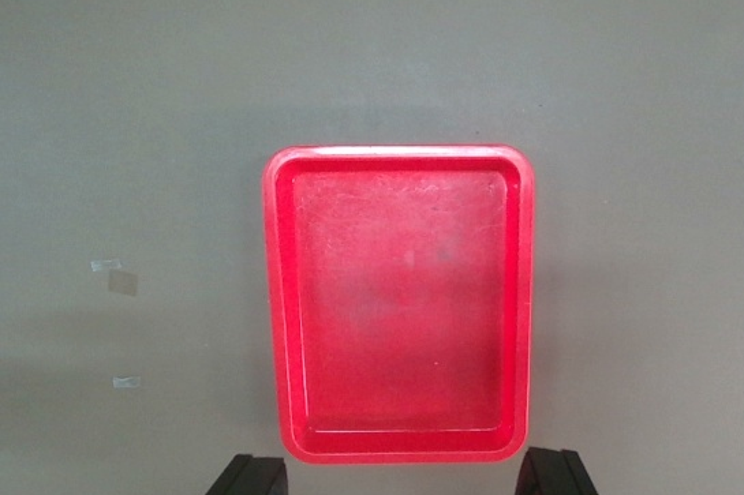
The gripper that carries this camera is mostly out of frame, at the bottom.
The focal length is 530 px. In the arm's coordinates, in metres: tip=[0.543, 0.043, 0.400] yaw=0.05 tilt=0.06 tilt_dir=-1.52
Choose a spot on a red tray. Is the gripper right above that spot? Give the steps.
Red tray: at (399, 246)
Going straight down, the gripper lands at: (426, 286)
Gap right in the image ≈ -0.028 m
Gap up in the image ≈ 0.043 m
Image right, in the arm's axes = (cos(yaw), sin(yaw)) = (cos(0.05), sin(0.05)) = (0.999, 0.050)
Image up, in the arm's axes = (-sin(yaw), cos(yaw)) = (-0.050, 0.999)
Move = gap right × image right + gap up × image up = -0.028 × (0.999, 0.050) + 0.043 × (-0.050, 0.999) = (-0.030, 0.042) m
Goal = tip + move = (0.543, 0.043) + (-0.030, 0.042) = (0.513, 0.085) m
Length of the move = √((-0.030)² + 0.042²) = 0.052 m
Lined up (within 0.02 m)? 0.052 ≥ 0.02, so no
